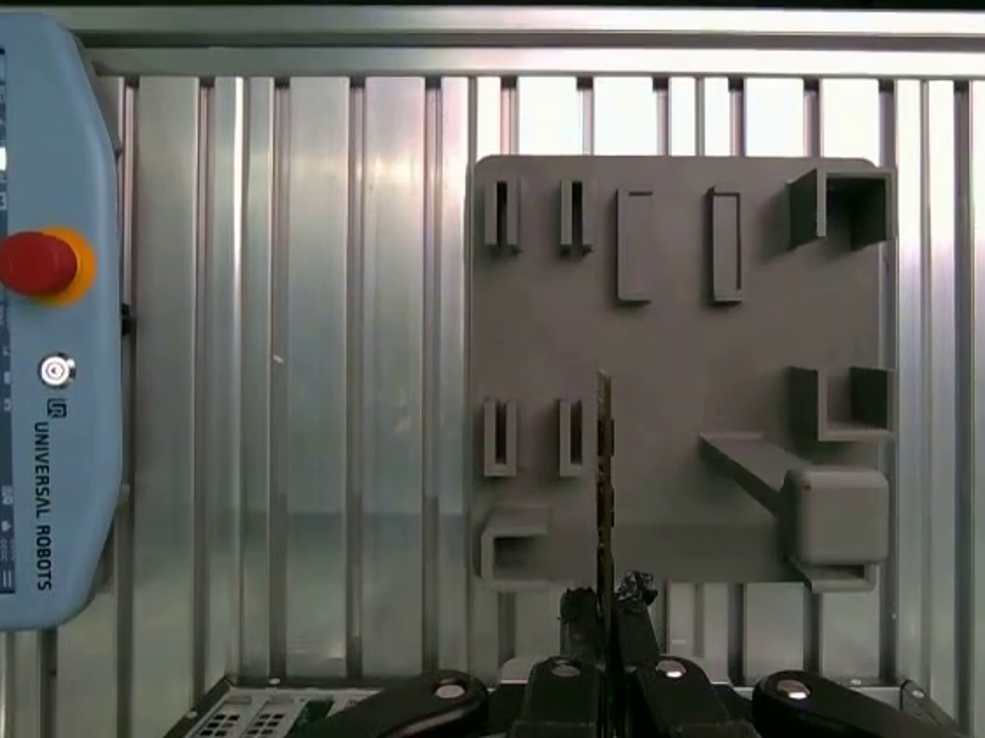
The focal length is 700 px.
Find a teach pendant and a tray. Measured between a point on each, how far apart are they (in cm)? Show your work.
Teach pendant: pixel (53, 320), depth ≈ 32.3 cm
Tray: pixel (683, 338), depth ≈ 35.0 cm
Offset in the image plane ≈ 30.0 cm
Depth offset = 35.0 − 32.3 = 2.7 cm
Total distance = √(offset in the image plane² + depth offset²) = √(30.0² + 2.7²) = 30.1 cm
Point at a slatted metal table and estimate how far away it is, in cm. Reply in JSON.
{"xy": [315, 425], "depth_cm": 35.6}
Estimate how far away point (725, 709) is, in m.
0.102
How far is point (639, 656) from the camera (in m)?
0.124
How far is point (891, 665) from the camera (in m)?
0.355
